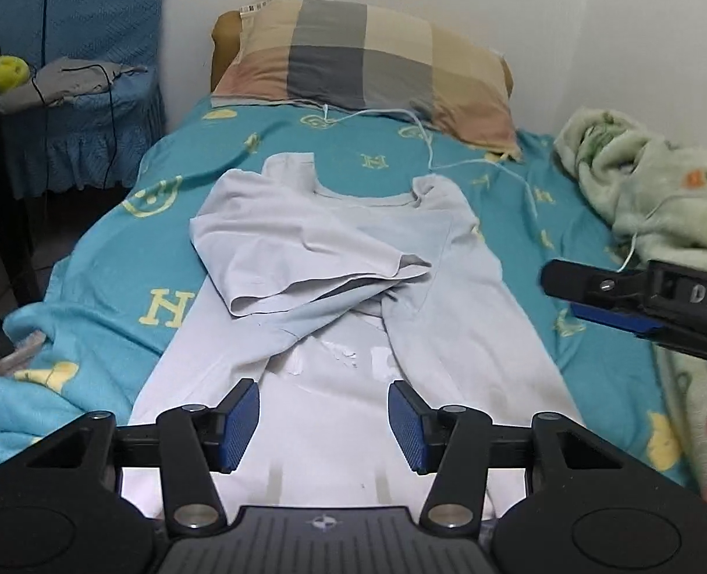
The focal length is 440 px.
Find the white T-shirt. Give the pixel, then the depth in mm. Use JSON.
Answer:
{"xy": [350, 299], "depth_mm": 361}

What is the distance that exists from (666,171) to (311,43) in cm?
78.4

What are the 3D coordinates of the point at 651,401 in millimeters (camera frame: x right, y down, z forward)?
(341, 128, 398)

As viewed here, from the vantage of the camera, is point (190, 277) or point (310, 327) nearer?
point (310, 327)

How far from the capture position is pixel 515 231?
24.13 inches

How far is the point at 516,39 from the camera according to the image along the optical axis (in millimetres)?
1137

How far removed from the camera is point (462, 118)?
93.5 centimetres

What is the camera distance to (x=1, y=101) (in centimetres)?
64.9

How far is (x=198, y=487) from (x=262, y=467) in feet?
0.60

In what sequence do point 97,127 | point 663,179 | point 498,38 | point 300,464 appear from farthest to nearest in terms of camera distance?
point 498,38, point 97,127, point 663,179, point 300,464

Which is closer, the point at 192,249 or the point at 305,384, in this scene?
the point at 305,384

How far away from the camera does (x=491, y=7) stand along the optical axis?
107.2 cm

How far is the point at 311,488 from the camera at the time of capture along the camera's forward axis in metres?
0.23

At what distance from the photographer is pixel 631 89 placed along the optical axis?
95.9 cm

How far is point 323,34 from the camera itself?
901 millimetres

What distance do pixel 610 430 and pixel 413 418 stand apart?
328mm

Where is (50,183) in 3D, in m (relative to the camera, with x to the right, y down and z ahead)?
(-0.696, -0.244, 0.811)

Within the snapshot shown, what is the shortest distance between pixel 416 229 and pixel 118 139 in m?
0.75
